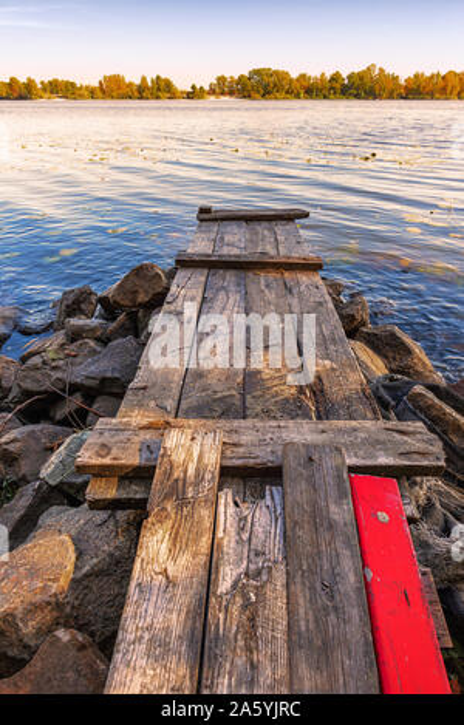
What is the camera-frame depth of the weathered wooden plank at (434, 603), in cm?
169.0
